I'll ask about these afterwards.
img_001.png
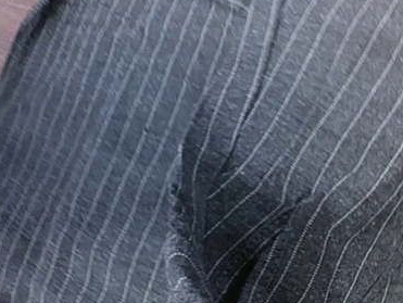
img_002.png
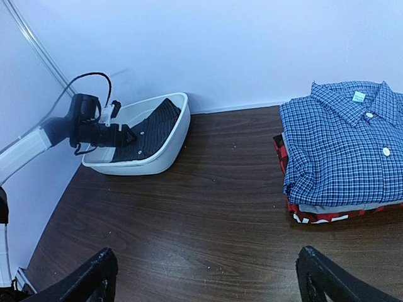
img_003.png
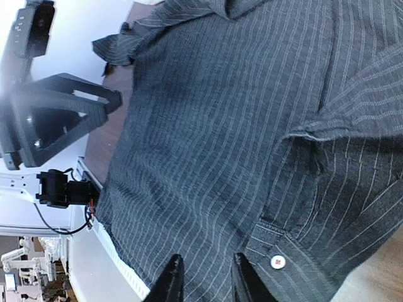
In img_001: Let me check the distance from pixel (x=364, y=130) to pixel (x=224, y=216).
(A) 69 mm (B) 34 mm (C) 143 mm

(A) 69 mm

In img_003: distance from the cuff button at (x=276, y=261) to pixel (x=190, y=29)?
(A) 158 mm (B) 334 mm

(B) 334 mm

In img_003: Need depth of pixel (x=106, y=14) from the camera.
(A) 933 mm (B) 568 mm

(B) 568 mm

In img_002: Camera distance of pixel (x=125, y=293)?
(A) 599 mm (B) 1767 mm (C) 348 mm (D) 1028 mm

(C) 348 mm

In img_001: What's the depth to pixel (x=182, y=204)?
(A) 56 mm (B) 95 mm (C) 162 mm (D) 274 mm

(C) 162 mm

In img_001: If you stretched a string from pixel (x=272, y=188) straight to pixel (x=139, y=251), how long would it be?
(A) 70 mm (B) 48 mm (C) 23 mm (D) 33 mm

(A) 70 mm

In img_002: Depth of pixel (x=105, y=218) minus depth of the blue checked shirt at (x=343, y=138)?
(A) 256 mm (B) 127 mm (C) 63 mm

(A) 256 mm

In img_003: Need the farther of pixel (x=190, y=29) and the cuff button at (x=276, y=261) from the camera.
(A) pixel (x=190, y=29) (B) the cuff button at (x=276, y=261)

(A) pixel (x=190, y=29)

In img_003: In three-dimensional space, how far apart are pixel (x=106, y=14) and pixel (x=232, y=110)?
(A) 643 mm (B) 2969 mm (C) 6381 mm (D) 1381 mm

(A) 643 mm

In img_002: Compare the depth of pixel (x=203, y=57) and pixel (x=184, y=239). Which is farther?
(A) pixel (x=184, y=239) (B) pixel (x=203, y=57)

(B) pixel (x=203, y=57)

